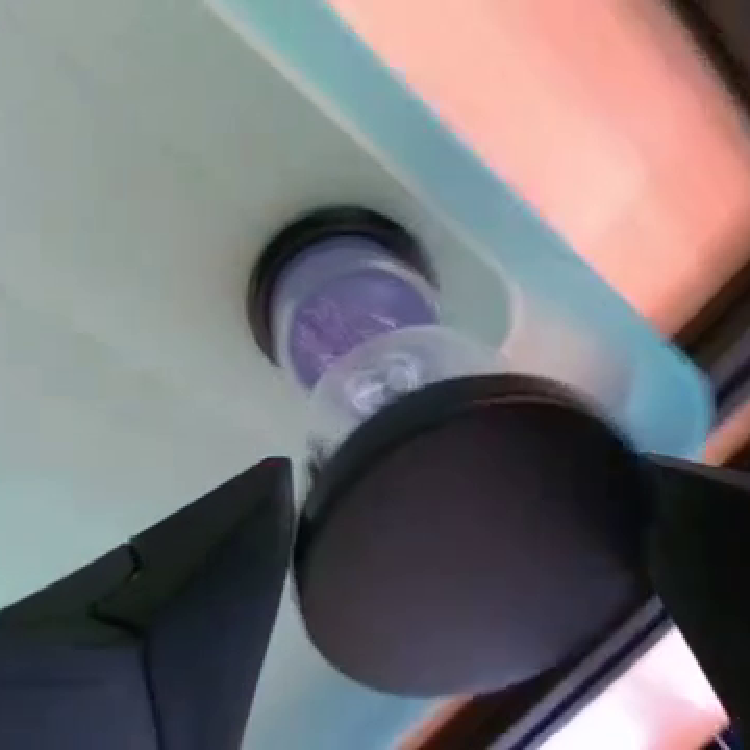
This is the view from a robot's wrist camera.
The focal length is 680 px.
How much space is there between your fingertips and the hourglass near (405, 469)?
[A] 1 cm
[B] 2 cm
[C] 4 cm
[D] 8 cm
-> C
